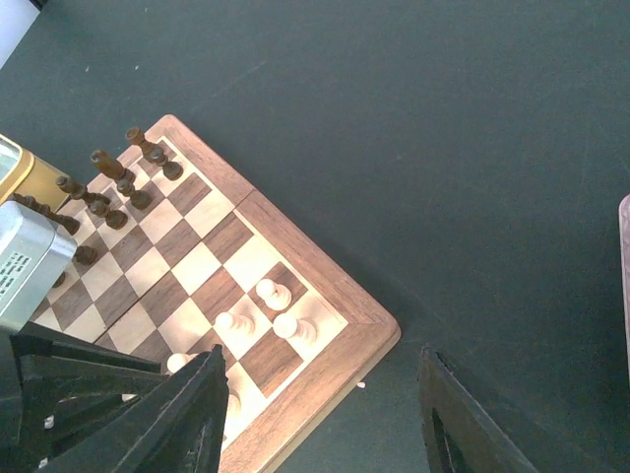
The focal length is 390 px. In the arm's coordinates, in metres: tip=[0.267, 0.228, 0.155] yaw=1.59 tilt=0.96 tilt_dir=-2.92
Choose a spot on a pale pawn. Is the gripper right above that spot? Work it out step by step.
Pale pawn: at (287, 325)
Where the gripper would land: (390, 408)
Error right in the image ~ -0.044 m
Error up in the image ~ 0.038 m
Image right, in the arm's axes = (cos(yaw), sin(yaw)) = (cos(1.59), sin(1.59)) = (-0.019, 1.000)
Image up, in the arm's axes = (-sin(yaw), cos(yaw)) = (-1.000, -0.019)
Move = error right * image right + error up * image up = -0.044 * (-0.019, 1.000) + 0.038 * (-1.000, -0.019) = (-0.037, -0.045) m
New position = tip + move = (0.267, 0.228) + (-0.037, -0.045) = (0.230, 0.183) m
Length of the move = sqrt((-0.037)**2 + (-0.045)**2) = 0.058 m
Lined up (within 0.02 m)? 0.058 >= 0.02, so no
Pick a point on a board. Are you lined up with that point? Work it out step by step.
Board: at (189, 256)
Where the gripper would land: (390, 408)
Error right in the image ~ -0.132 m
Error up in the image ~ 0.101 m
Image right, in the arm's axes = (cos(yaw), sin(yaw)) = (cos(1.59), sin(1.59)) = (-0.019, 1.000)
Image up, in the arm's axes = (-sin(yaw), cos(yaw)) = (-1.000, -0.019)
Move = error right * image right + error up * image up = -0.132 * (-0.019, 1.000) + 0.101 * (-1.000, -0.019) = (-0.098, -0.134) m
New position = tip + move = (0.267, 0.228) + (-0.098, -0.134) = (0.169, 0.094) m
Length of the move = sqrt((-0.098)**2 + (-0.134)**2) = 0.166 m
Lined up (within 0.02 m)? 0.166 >= 0.02, so no
